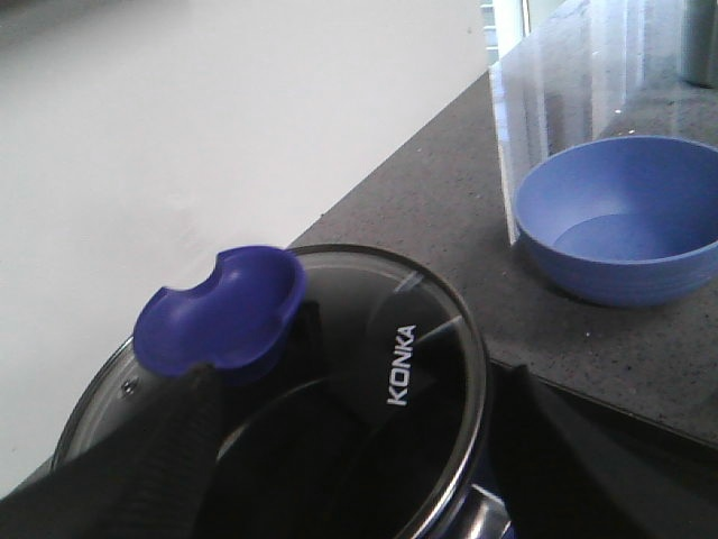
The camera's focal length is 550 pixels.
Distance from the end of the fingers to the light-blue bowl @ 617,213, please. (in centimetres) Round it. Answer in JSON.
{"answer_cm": 40}
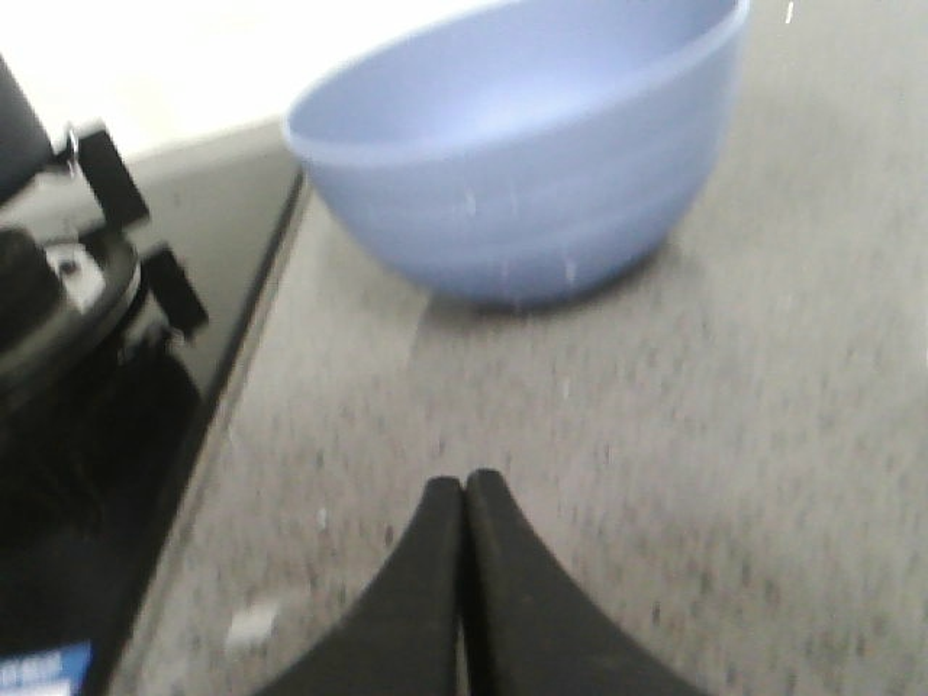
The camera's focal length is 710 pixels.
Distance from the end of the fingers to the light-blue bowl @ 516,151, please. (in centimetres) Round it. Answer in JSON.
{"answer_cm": 9}
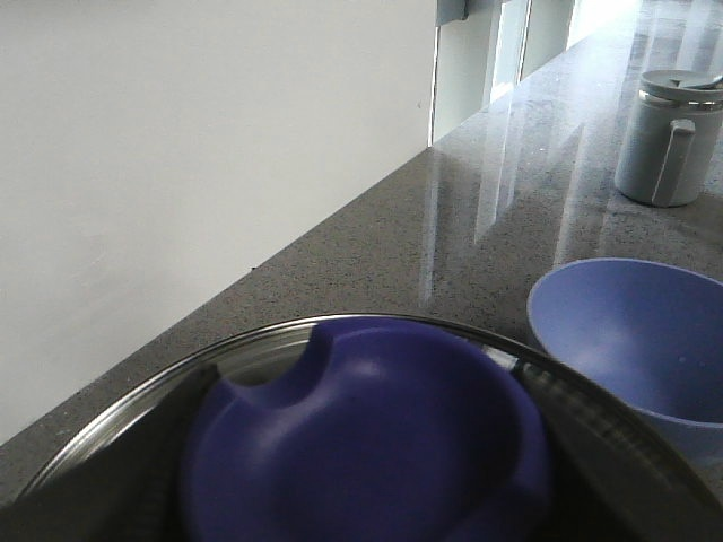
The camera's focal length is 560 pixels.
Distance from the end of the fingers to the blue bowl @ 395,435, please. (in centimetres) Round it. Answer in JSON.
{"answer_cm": 2}
